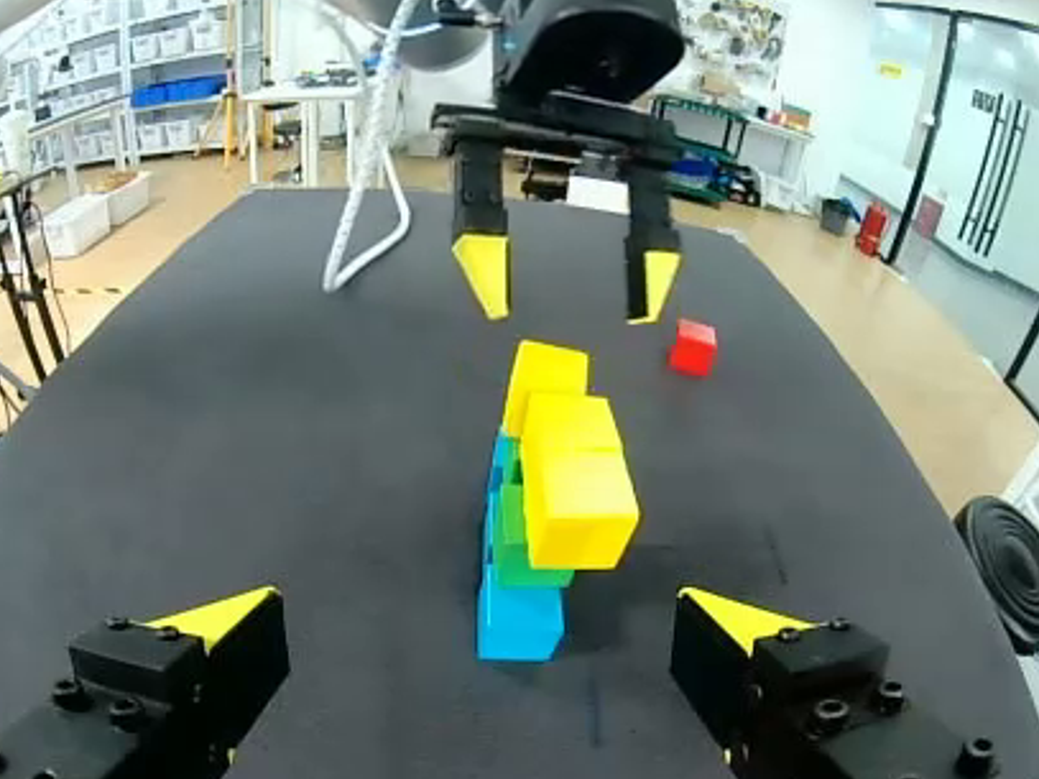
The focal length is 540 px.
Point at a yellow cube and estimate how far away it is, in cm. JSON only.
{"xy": [580, 509], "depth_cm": 16.1}
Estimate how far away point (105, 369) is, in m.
0.32
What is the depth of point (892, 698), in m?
0.05
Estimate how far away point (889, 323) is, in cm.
249.7
